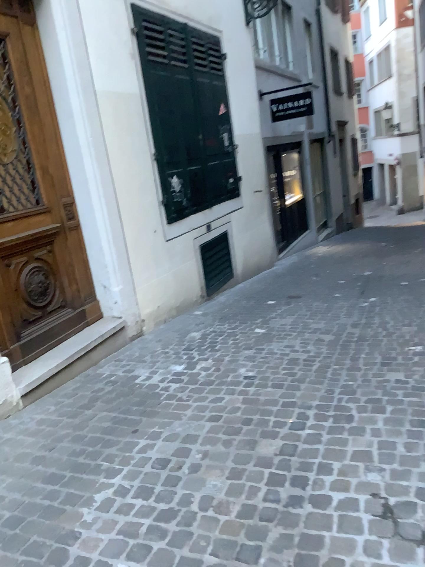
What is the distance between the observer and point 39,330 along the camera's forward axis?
3.40 meters

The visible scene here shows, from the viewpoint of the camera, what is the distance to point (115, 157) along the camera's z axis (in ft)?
12.9

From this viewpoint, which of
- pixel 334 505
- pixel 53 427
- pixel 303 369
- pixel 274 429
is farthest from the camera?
pixel 303 369

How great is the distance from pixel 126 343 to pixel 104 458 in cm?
171

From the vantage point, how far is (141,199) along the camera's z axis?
4262 mm

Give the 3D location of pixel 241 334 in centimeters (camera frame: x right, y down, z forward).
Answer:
(25, 48, 395)

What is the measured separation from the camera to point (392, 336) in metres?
3.57

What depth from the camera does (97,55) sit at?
377cm

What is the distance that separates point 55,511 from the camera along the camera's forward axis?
196cm

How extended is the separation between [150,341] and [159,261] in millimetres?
864

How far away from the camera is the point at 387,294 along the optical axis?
482cm

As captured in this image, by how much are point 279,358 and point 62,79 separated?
2.63 m

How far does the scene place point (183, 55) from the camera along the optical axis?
16.1 ft

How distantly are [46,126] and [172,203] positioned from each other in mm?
1519

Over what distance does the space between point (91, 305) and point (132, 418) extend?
1506mm

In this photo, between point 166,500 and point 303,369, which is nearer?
point 166,500

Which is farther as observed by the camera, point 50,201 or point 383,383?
point 50,201

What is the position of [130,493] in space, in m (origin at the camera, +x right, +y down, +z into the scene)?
(-0.34, 0.92, 2.01)

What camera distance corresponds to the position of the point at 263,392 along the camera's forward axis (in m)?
2.83

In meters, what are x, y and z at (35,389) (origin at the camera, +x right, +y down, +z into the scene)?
(-1.18, 0.75, 3.17)

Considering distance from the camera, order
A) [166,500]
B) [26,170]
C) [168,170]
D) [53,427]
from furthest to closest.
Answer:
[168,170] > [26,170] > [53,427] > [166,500]

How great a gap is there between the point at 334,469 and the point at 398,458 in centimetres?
28

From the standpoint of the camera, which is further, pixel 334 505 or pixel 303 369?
pixel 303 369
